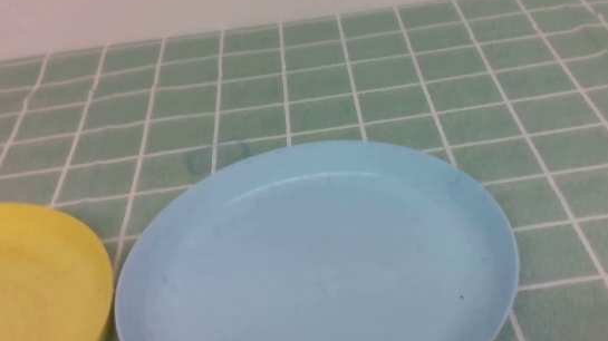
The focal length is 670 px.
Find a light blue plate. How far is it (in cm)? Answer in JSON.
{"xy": [324, 283], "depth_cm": 33.4}
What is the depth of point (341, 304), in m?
0.324
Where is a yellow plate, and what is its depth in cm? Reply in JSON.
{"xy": [56, 266], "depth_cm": 35.8}
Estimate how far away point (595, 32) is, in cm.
48.7
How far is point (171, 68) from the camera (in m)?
0.499
